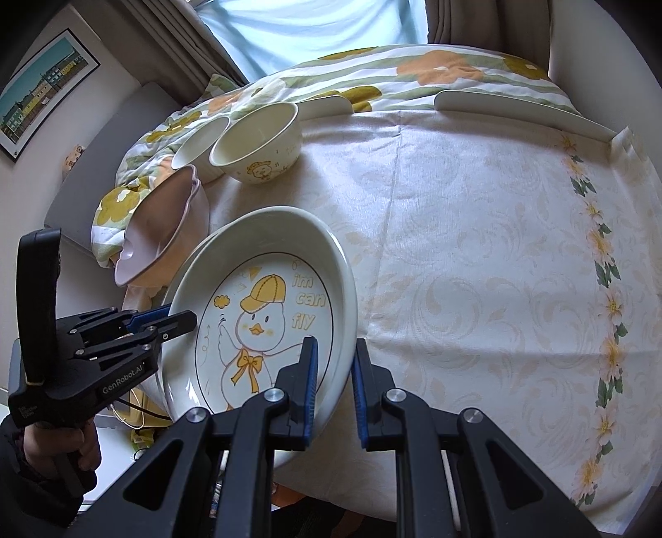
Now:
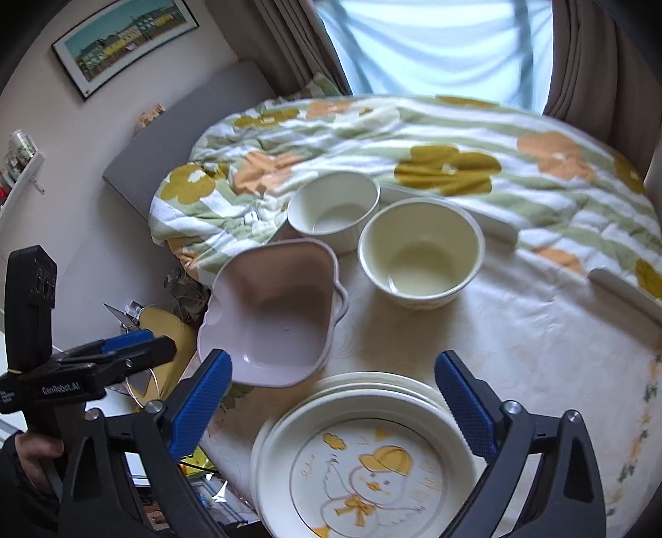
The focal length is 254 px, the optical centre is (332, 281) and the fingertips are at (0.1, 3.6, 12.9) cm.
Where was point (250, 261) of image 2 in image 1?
[150, 206]
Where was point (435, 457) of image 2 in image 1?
[307, 267]
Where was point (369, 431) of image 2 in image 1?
[245, 275]
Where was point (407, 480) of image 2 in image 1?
[285, 306]
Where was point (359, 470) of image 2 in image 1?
[242, 318]
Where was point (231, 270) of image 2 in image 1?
[137, 217]
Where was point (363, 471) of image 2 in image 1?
[245, 316]
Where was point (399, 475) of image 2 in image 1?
[276, 304]
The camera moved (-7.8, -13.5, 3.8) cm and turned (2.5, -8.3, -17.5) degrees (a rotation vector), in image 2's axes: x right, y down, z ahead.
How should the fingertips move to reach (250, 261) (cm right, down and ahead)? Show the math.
Match in image 1: (150, 206)
Lens distortion: too large to triangulate
Estimated depth ≈ 27.4 cm
Right of the camera ≈ -9.2 cm
Down from the camera ≈ -2.2 cm
Offset = (right, down, depth) - fingertips = (-9.2, -2.2, 27.4) - (0.1, 3.6, 12.9) = (-9.3, -5.8, 14.5) cm
Between the fingers? no
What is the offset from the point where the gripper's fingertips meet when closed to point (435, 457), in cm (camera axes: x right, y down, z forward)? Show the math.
Match in image 1: (307, 267)
Lens distortion: too large to triangulate
Estimated depth ≈ 14.7 cm
Right of the camera ≈ 7.9 cm
Down from the camera ≈ 13.4 cm
Offset = (right, down, depth) - fingertips = (7.9, 13.4, 14.7) - (0.1, 3.6, 12.9) = (7.8, 9.8, 1.8) cm
Between the fingers? no
